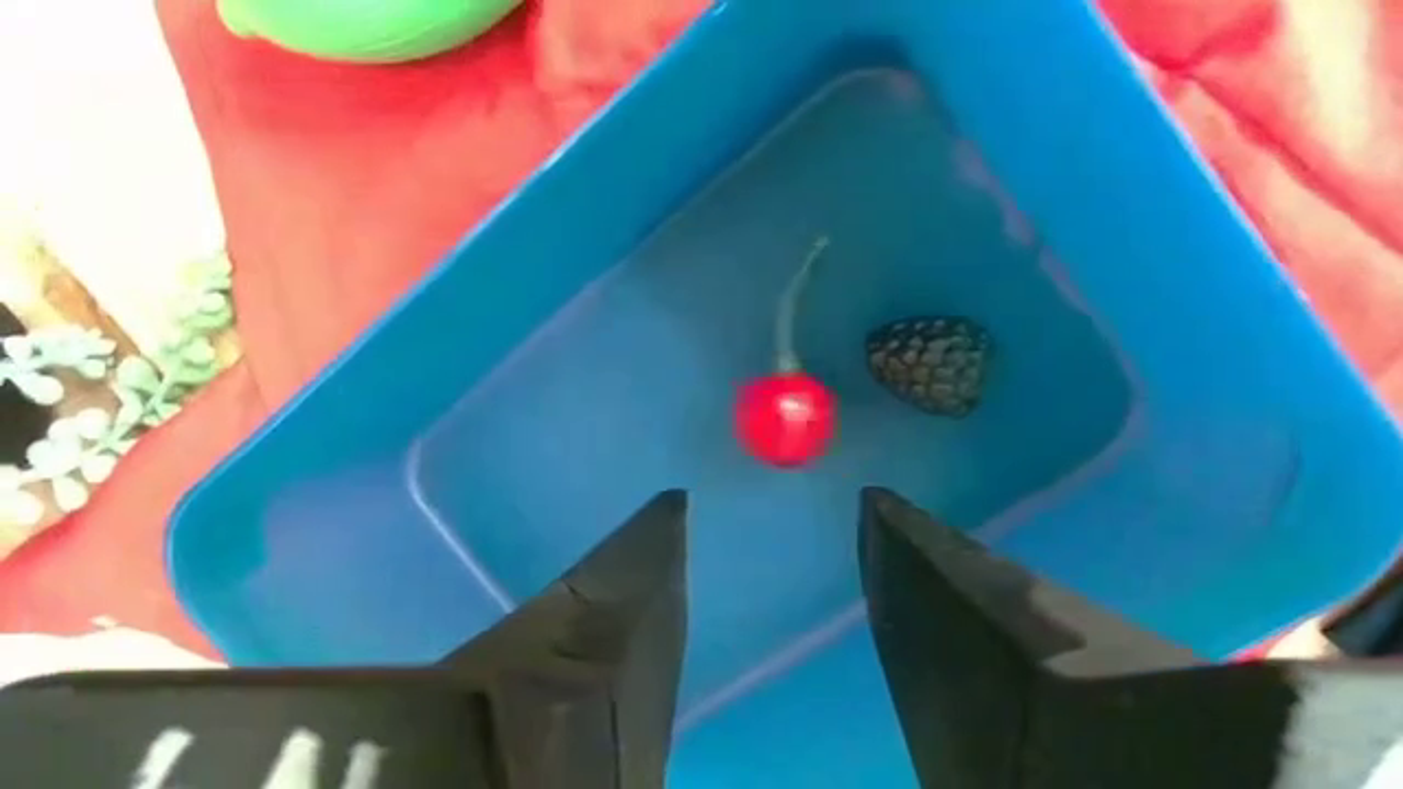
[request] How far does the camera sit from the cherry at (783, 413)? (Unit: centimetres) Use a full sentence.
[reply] From the lens, the cherry at (783, 413) is about 16.1cm away.
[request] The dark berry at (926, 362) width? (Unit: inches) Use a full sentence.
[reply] The dark berry at (926, 362) measures 1.0in across.
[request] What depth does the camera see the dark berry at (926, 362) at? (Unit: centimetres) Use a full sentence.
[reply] Measured from the camera, the dark berry at (926, 362) is 16.2cm away.
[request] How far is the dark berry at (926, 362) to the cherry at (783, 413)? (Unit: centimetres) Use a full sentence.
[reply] The distance separating the dark berry at (926, 362) and the cherry at (783, 413) is roughly 3.5cm.
